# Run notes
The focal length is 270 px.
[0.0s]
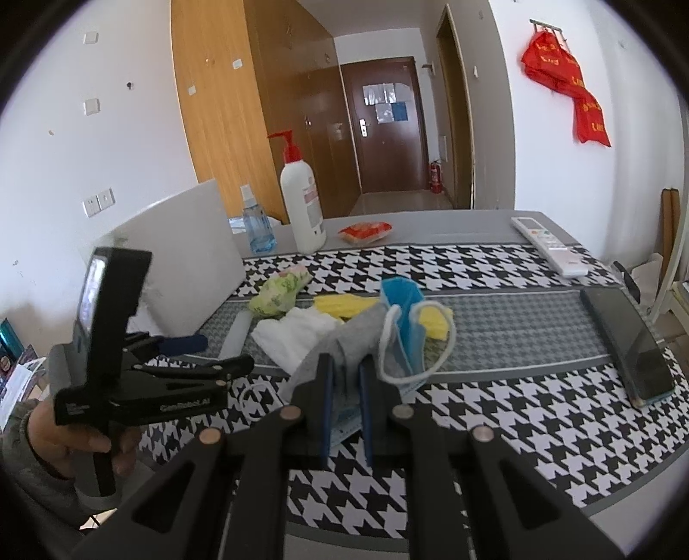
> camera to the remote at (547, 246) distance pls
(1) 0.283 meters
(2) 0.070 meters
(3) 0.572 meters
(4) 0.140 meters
1
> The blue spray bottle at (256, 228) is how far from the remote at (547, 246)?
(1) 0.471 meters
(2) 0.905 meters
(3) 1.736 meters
1
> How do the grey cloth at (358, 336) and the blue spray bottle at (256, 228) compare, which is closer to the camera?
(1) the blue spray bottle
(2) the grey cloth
2
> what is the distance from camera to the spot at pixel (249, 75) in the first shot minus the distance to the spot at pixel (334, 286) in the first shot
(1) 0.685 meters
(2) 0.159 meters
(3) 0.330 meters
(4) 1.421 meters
1
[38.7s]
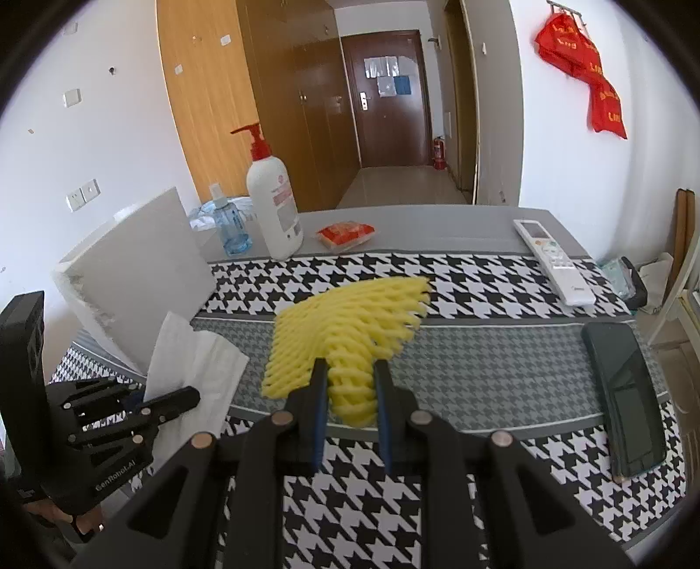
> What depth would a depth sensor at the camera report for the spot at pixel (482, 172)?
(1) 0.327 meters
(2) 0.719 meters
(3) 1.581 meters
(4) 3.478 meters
3
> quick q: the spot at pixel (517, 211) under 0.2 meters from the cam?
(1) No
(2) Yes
1
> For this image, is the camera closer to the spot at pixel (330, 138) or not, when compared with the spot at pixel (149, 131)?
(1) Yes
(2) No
2
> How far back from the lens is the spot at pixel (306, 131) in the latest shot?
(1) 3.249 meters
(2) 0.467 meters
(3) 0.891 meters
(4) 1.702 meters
4
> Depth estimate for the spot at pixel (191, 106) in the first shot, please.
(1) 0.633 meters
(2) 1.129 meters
2
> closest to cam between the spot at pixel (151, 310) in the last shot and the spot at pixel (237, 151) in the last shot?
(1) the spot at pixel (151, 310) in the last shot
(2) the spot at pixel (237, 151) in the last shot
1
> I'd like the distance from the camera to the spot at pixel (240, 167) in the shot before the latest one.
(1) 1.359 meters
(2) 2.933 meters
1
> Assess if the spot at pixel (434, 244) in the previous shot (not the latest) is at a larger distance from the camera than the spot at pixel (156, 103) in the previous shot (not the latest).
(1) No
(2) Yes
1
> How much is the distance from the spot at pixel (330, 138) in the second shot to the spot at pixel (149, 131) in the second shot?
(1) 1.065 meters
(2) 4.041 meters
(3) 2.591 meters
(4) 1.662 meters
4
